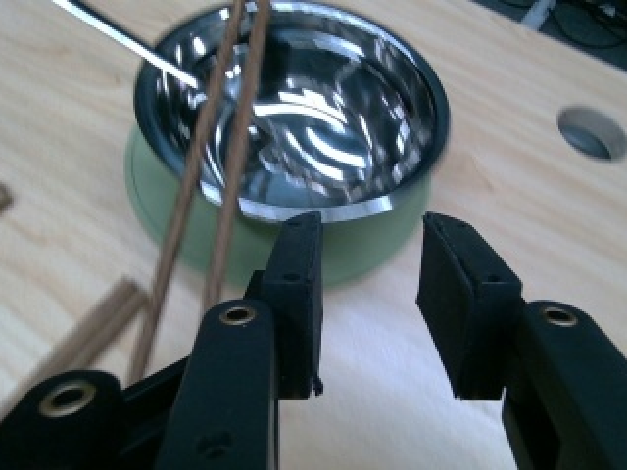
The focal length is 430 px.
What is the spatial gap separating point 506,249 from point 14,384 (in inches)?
8.96

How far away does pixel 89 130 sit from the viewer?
0.234 meters

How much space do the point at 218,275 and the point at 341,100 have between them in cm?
12.6

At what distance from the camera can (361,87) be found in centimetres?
22.7

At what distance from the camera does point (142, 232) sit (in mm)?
206

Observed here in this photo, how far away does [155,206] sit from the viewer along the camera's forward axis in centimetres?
20.9

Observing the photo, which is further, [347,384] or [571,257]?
[571,257]

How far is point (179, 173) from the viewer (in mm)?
161

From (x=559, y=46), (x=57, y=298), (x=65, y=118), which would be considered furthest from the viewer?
(x=559, y=46)

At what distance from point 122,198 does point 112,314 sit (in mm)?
62

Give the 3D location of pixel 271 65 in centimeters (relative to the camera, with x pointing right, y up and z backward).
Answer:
(-2.2, 9.2, -23.2)

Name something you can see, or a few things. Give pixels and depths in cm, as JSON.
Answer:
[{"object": "thin metal utensil", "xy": [124, 40], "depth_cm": 18.4}, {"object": "bowl", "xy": [290, 118], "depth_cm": 23.3}]

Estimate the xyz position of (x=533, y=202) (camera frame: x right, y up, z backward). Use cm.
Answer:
(12.7, 1.9, -23.8)

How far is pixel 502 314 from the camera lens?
7.1cm

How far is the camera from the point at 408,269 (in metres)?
0.208

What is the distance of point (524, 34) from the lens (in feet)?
1.062

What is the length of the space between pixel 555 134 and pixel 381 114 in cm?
13.2

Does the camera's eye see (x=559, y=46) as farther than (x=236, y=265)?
Yes
